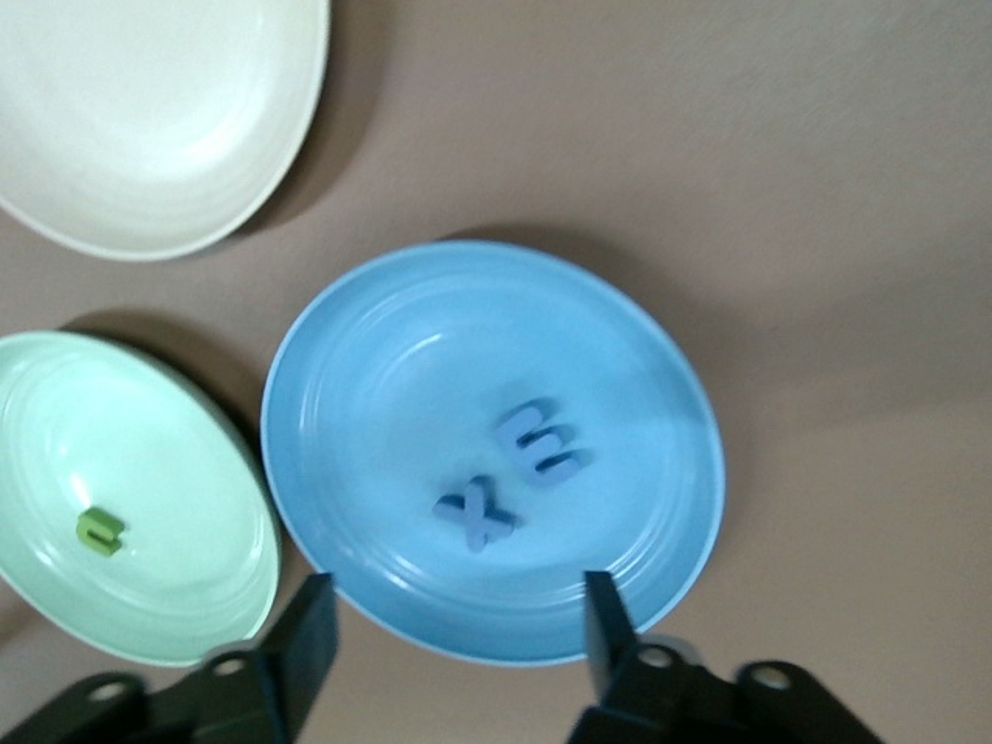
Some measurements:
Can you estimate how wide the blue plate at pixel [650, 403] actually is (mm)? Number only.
197

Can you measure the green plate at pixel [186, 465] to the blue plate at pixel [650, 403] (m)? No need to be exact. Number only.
0.24

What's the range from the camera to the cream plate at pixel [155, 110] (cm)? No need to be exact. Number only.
25

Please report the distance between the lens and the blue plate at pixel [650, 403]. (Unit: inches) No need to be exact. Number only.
10

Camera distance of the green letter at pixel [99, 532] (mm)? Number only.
347

